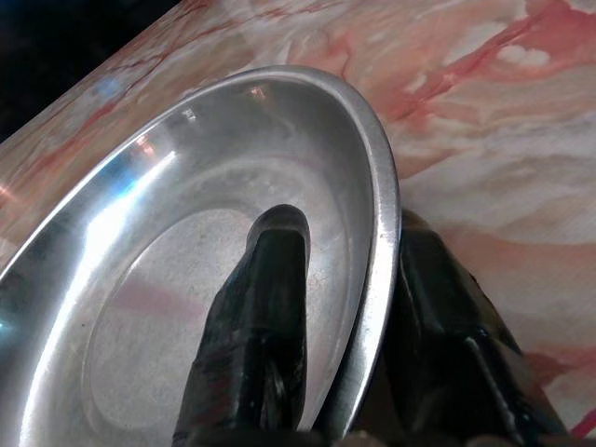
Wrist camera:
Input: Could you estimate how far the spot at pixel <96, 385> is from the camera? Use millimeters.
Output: 152
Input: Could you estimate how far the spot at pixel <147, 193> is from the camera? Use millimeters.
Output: 200
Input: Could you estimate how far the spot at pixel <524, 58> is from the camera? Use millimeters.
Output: 155
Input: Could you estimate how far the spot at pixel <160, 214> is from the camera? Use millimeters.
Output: 196
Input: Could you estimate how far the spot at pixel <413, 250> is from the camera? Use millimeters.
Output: 77
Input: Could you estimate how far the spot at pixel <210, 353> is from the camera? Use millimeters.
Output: 62
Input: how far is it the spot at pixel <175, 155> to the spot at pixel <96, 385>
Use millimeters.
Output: 112
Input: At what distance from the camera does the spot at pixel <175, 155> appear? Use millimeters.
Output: 195
